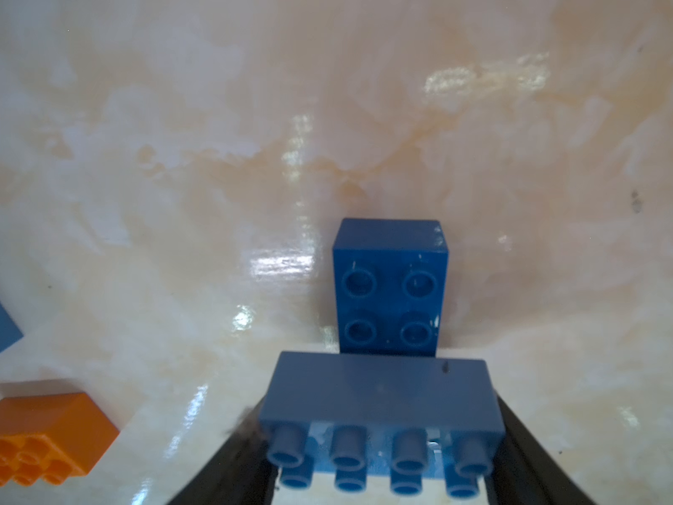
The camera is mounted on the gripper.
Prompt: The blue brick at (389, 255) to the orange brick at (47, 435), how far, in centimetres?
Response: 16.7

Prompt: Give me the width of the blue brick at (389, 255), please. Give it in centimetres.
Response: 2.9

